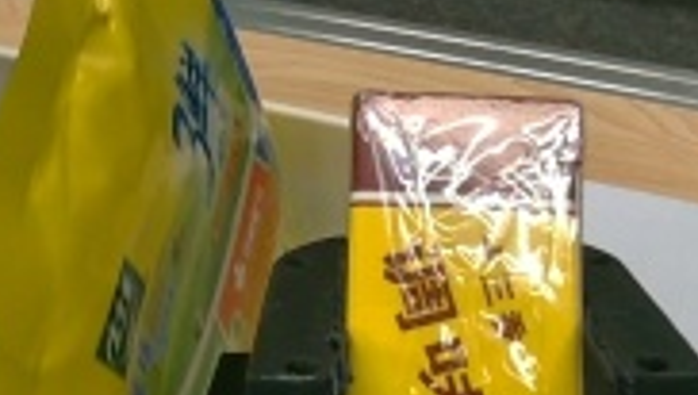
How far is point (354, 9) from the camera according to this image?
135.2 centimetres

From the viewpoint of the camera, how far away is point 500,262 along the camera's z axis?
8.9cm

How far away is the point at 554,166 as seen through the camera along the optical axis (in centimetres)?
9.2

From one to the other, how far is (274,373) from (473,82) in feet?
1.229

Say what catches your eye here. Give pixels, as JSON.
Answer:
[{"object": "film-wrapped seasoning box", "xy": [469, 370]}]

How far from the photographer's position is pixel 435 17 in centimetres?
133.1

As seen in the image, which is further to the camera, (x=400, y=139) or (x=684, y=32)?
(x=684, y=32)

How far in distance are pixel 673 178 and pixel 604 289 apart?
33.0 centimetres

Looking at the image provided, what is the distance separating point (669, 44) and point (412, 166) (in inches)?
50.85

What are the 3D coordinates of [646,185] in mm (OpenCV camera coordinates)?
(140, -5, 392)

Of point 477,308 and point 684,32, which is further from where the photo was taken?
point 684,32

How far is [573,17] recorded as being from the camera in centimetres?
131.4

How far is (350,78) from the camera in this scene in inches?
17.22

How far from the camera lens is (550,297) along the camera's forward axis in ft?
0.287

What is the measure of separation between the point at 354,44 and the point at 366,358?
1.242 m

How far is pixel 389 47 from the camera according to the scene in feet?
4.241

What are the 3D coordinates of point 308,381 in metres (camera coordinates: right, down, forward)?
(-0.004, 0.017, 0.074)
